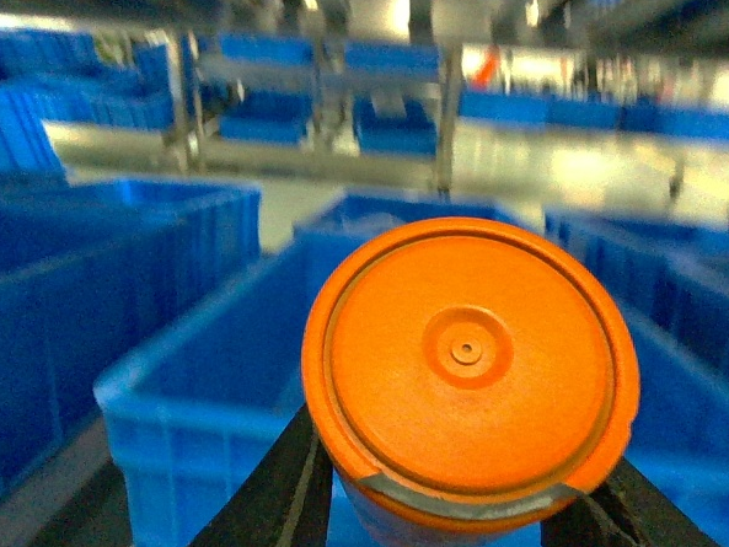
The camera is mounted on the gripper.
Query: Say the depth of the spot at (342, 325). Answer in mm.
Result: 67 millimeters.
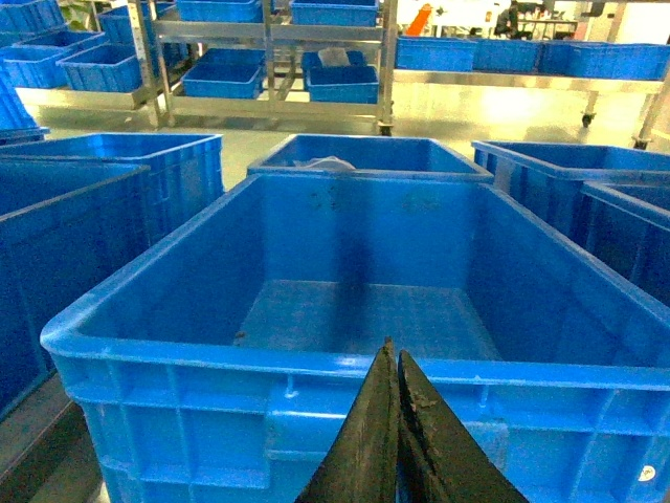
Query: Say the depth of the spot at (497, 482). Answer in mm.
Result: 67 millimeters.
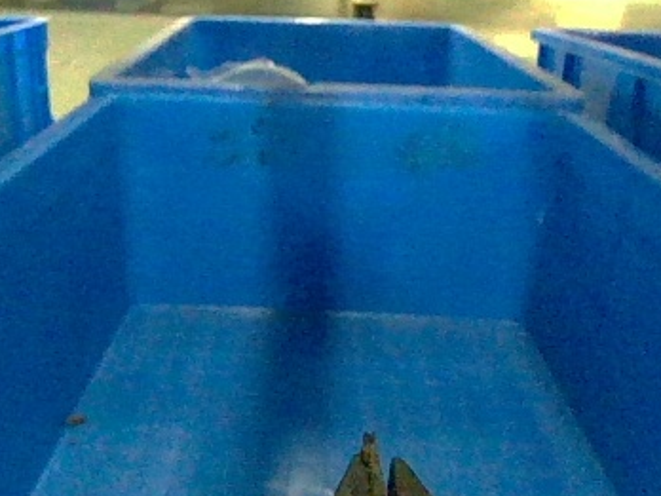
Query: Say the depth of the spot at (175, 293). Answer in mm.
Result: 557 millimeters.
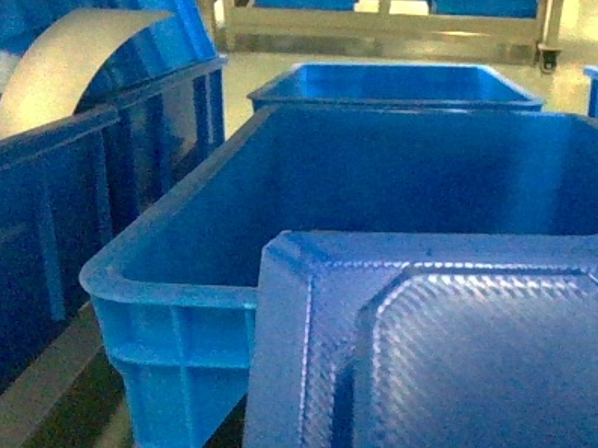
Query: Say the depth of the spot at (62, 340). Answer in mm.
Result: 480 millimeters.
